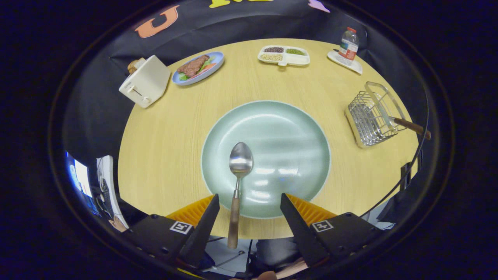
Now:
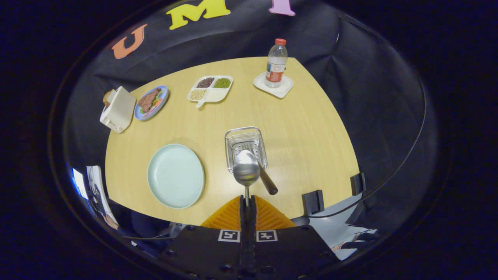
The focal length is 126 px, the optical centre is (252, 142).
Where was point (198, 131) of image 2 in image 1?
[290, 91]
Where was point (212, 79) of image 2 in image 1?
[281, 48]
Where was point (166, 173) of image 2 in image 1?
[240, 151]
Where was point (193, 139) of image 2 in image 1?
[286, 100]
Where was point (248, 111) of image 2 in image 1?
[339, 80]
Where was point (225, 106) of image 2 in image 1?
[310, 71]
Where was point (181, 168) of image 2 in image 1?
[275, 140]
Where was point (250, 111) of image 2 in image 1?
[341, 80]
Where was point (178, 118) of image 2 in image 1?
[250, 78]
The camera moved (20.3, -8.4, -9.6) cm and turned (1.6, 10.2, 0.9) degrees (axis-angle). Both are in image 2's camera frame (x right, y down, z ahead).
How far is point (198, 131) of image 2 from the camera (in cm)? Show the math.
Match in image 1: (290, 91)
Lens distortion: too large to triangulate
Estimated depth ≈ 36.1 cm
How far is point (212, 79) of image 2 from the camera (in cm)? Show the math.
Match in image 1: (281, 48)
Lens distortion: too large to triangulate
Estimated depth ≈ 43.2 cm
